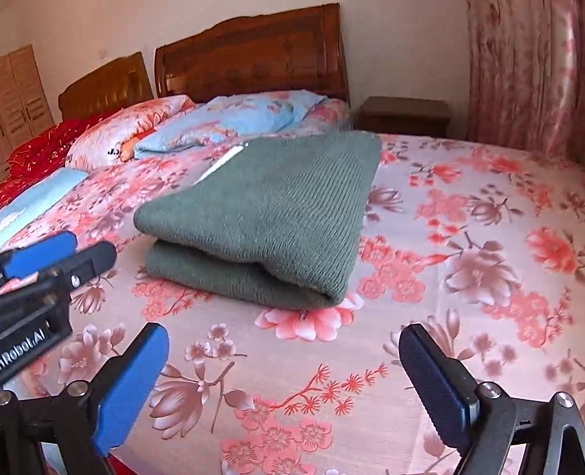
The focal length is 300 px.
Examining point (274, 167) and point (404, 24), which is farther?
point (404, 24)

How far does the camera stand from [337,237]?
22.7 centimetres

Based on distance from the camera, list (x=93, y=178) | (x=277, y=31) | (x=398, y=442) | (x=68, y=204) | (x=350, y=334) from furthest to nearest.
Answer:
(x=277, y=31)
(x=93, y=178)
(x=68, y=204)
(x=350, y=334)
(x=398, y=442)

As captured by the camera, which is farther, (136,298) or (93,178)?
(93,178)

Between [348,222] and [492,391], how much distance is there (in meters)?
0.19

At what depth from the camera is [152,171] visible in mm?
557

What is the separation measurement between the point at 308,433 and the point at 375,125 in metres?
1.50

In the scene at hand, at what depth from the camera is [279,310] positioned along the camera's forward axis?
0.25 m

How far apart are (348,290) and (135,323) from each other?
20.6 cm

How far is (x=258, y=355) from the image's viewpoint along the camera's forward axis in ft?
0.72

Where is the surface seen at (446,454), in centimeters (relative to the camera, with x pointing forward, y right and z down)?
(13.4, 9.8, 13.6)

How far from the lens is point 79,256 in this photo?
0.435 feet

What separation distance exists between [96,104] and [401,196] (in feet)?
10.42

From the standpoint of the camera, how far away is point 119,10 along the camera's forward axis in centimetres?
177.2

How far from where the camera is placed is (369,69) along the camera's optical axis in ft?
5.10

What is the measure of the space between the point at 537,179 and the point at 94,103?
3.37m

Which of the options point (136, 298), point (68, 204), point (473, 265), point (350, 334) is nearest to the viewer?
point (350, 334)

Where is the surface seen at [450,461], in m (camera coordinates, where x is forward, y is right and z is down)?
(0.129, 0.100, 0.139)

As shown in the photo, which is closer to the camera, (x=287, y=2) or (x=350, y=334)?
(x=350, y=334)

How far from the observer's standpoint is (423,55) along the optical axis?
1358 mm

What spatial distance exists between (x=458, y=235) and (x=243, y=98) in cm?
128.4

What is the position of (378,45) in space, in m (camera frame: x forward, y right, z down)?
(1.433, 0.501, -1.108)

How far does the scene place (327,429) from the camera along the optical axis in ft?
0.54
